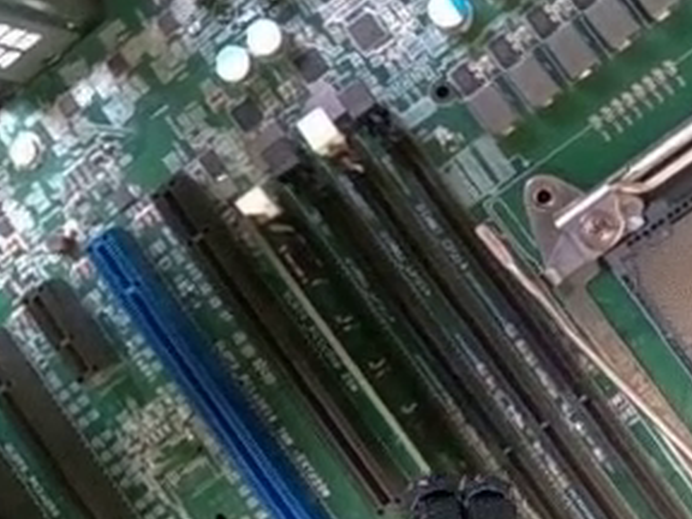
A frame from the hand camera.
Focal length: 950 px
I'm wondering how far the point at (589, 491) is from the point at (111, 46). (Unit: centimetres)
15.0cm
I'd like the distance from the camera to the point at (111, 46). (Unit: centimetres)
22.6cm
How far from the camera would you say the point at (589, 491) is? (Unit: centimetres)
20.3cm
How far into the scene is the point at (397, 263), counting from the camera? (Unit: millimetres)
211mm
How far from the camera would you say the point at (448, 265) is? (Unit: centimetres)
20.9cm
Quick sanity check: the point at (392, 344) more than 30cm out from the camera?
No
